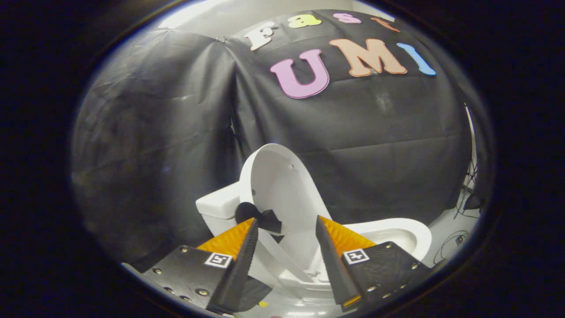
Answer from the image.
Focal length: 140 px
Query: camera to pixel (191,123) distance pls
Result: Depth: 48 cm.
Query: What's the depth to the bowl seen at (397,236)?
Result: Looks like 31 cm.
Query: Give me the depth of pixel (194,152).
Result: Roughly 49 cm.
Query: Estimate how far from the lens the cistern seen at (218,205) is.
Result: I'd say 22 cm.
